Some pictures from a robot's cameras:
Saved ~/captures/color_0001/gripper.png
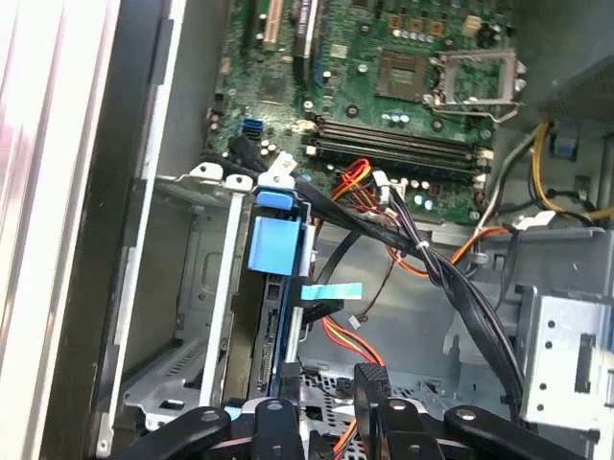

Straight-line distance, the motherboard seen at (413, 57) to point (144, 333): 31 cm.
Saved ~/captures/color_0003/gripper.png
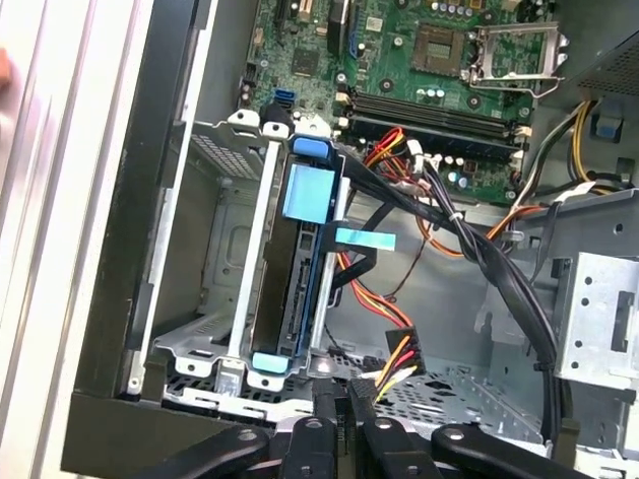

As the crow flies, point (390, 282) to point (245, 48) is 23 cm.
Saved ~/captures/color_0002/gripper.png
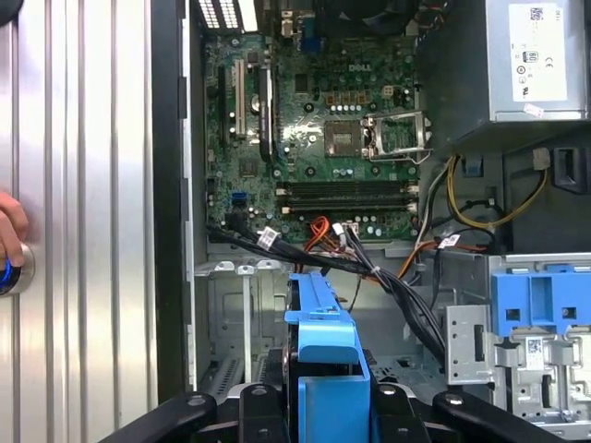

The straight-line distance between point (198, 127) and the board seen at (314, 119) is 13 cm.
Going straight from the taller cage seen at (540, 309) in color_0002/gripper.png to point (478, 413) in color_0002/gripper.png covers 22 cm.
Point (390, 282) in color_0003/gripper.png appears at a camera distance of 35 cm.
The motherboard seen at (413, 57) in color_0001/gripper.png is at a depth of 33 cm.
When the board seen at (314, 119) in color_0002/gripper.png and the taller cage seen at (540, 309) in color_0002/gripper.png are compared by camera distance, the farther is the board.
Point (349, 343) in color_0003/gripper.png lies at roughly 35 cm from the camera.
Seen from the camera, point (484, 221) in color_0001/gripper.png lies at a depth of 31 cm.
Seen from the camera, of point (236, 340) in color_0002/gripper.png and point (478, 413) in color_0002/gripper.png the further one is point (236, 340) in color_0002/gripper.png.
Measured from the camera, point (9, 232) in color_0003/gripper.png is 35 cm away.
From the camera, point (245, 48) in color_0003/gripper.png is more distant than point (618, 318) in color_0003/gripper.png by 14 cm.
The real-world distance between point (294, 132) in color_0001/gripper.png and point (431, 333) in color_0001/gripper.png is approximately 22 cm.
